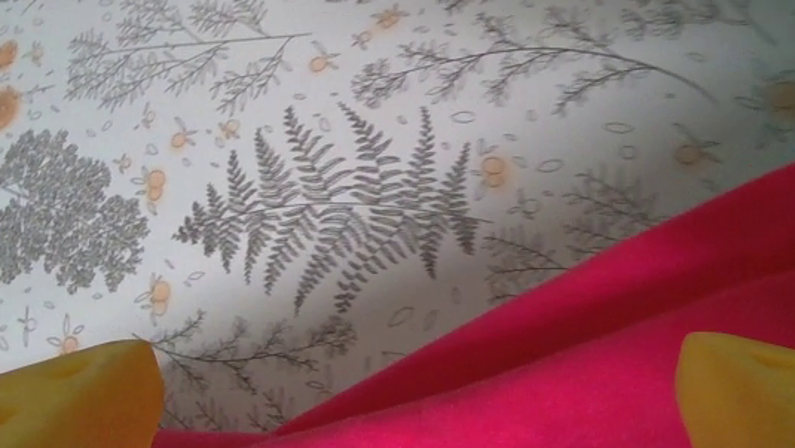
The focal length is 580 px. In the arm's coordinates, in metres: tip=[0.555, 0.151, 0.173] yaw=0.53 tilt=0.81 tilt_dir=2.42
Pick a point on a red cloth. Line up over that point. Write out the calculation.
Red cloth: at (544, 399)
Where the gripper would land: (520, 348)
Offset right in the picture: about 0.010 m
Offset up in the picture: about -0.013 m
Picture right, in the arm's axes = (cos(yaw), sin(yaw)) = (cos(0.53), sin(0.53)) = (0.863, 0.506)
Picture up, in the arm's axes = (-sin(yaw), cos(yaw)) = (-0.506, 0.863)
Move = offset right * picture right + offset up * picture up = 0.010 * (0.863, 0.506) + (-0.013) * (-0.506, 0.863) = (0.015, -0.006) m
New position = tip + move = (0.555, 0.151) + (0.015, -0.006) = (0.570, 0.145) m
Distance to move = sqrt(0.015^2 + (-0.006)^2) = 0.016 m
Lined up already (within 0.02 m)? 0.016 < 0.02, so yes
